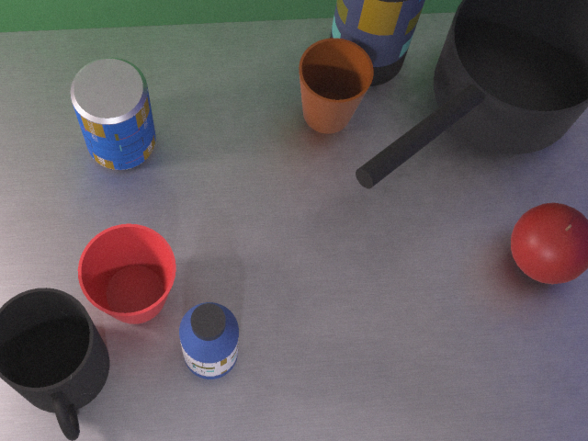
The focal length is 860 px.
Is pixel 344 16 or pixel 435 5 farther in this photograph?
pixel 435 5

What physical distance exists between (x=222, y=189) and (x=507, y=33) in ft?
1.257

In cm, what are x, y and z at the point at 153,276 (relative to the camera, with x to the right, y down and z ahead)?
(-14.1, 5.6, 86.5)

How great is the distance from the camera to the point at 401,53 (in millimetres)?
931

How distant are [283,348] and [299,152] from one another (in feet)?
0.711

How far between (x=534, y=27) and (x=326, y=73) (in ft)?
0.838

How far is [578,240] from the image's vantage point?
2.747 ft

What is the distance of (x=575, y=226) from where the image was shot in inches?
33.14

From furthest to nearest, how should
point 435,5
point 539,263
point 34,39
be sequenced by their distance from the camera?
point 435,5, point 34,39, point 539,263

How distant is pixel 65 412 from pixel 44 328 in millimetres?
138

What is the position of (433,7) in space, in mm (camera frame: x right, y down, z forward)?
(215, -329, 1342)

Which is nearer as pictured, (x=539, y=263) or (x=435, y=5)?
(x=539, y=263)

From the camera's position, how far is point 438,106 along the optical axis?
38.06 inches

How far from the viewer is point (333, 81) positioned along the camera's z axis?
943mm

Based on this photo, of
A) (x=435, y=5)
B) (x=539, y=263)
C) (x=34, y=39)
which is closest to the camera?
(x=539, y=263)

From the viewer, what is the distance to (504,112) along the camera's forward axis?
87.4 cm

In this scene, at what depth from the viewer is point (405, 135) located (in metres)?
0.823

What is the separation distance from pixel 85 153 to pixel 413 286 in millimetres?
373

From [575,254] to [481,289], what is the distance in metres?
0.102

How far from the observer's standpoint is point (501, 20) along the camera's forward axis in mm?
996

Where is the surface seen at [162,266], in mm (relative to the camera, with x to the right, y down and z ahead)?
(-129, 46, 841)

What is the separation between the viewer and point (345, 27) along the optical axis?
2.932 ft

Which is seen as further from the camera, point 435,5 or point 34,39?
point 435,5
